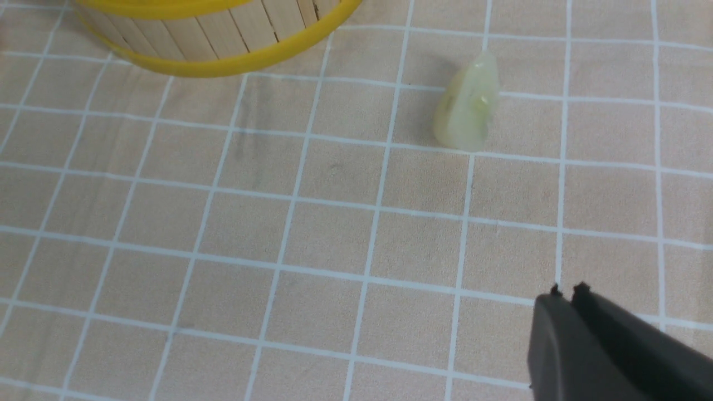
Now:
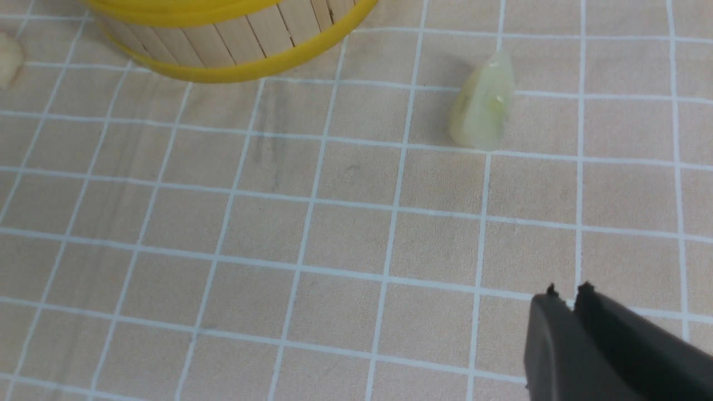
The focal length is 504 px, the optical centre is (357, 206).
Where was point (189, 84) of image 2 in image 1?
[170, 78]
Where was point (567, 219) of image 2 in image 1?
[548, 221]
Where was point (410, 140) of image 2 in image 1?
[394, 139]
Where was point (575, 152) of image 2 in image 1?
[557, 155]
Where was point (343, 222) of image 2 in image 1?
[324, 221]
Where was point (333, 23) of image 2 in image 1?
[318, 19]
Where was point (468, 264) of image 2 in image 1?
[449, 266]
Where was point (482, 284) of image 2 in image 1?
[463, 285]
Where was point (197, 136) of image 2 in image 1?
[177, 131]
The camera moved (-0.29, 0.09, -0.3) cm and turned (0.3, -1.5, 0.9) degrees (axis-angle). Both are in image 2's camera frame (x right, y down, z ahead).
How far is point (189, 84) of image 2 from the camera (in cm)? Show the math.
In image 1: (170, 78)
Lens distortion: small
Without the rotation = (170, 78) rotated by (-0.3, 1.5, -0.9) degrees = (183, 85)
Parallax in x = 183 - 189 = -6 px, too small to triangulate
Depth ≈ 33.9 cm
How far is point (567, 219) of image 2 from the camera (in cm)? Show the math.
In image 1: (548, 221)
Lens distortion: small
Without the rotation = (548, 221) rotated by (-0.3, 1.5, -0.9) degrees = (564, 221)
Parallax in x = 564 - 567 = -3 px, too small to triangulate
Depth ≈ 27.1 cm
